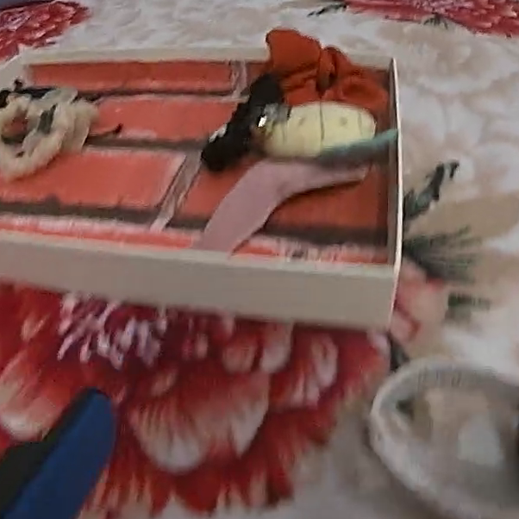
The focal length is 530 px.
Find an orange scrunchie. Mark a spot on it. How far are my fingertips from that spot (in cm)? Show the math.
Where the fingertips would meet: pixel (324, 381), depth ~ 12.9 cm
Orange scrunchie: pixel (310, 71), depth ~ 35.3 cm
Ahead = object depth - fingertip depth = 35.3 - 12.9 = 22.4 cm
Right of the fingertips ~ -0.7 cm
Down from the fingertips ~ -14.8 cm
Total distance = sqrt(ahead**2 + right**2 + down**2) = sqrt(22.4**2 + (-0.7)**2 + (-14.8)**2) = 26.9 cm
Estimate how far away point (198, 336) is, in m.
0.22
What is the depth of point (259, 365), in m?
0.21
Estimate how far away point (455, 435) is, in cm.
18.4
